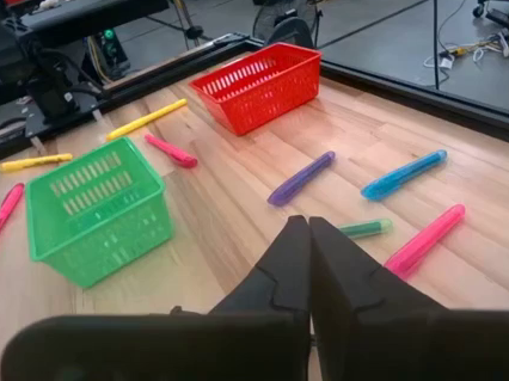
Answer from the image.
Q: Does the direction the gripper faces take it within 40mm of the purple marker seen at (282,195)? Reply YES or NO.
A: NO.
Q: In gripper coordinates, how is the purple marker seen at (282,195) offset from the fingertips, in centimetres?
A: Move 0.1cm right, 9.2cm down and 22.9cm forward.
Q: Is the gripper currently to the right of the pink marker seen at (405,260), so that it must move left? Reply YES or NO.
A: NO.
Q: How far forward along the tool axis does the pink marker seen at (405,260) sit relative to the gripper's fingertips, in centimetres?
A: I'd say 12.6cm.
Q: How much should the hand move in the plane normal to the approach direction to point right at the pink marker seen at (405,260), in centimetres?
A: The gripper should go 8.1cm right and 9.4cm down.
